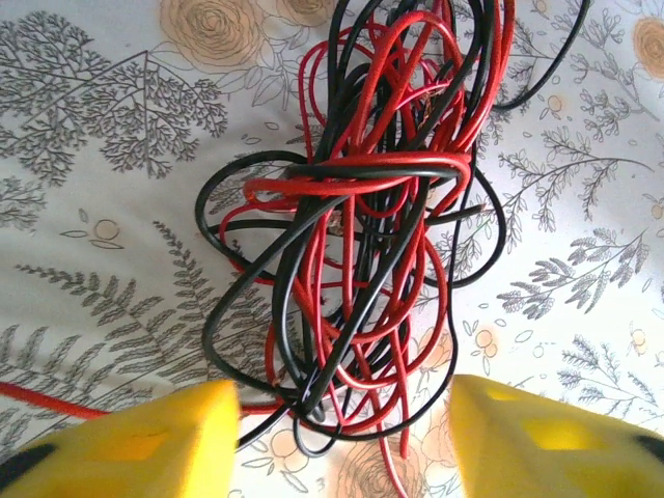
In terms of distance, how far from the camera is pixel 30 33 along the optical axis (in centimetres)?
13.7

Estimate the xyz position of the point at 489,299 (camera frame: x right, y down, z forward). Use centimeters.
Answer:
(7.1, 2.3, 18.6)

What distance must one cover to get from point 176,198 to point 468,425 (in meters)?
0.120

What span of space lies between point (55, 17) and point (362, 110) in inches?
4.65

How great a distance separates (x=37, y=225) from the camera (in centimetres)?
13.2

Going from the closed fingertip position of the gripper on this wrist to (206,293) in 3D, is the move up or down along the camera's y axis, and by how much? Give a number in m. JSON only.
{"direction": "up", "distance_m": 0.019}

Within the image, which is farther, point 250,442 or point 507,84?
point 507,84

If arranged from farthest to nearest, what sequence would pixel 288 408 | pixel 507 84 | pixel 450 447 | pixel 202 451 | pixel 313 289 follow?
pixel 507 84
pixel 450 447
pixel 288 408
pixel 313 289
pixel 202 451

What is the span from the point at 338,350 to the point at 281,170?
7.9 cm

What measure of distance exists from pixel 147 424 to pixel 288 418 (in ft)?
0.285

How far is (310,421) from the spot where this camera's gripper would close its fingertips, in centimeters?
5.9

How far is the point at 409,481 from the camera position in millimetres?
164

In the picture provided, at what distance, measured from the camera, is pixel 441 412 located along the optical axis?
17.2 centimetres

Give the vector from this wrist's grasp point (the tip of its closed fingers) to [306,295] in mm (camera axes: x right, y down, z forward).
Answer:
(-10, -21, 23)

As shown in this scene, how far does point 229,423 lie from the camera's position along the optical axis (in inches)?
3.67

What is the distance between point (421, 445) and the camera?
0.550ft

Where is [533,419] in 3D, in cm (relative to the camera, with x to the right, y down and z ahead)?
(3.5, 3.0, 7.1)

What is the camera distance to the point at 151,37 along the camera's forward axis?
0.149 meters

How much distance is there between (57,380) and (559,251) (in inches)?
8.65

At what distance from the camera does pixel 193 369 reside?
14.3 cm

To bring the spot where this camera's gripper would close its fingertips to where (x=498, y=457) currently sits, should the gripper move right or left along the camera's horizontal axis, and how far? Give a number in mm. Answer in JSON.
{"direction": "right", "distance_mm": 26}

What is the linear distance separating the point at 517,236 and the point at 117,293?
0.174 meters

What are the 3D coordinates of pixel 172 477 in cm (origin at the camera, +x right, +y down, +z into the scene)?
(-2.6, 3.6, 6.4)

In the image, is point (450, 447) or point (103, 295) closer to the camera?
point (103, 295)

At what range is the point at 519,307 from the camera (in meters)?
0.191

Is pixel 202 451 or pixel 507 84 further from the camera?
pixel 507 84

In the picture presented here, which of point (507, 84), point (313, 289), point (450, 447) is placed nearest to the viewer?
point (313, 289)
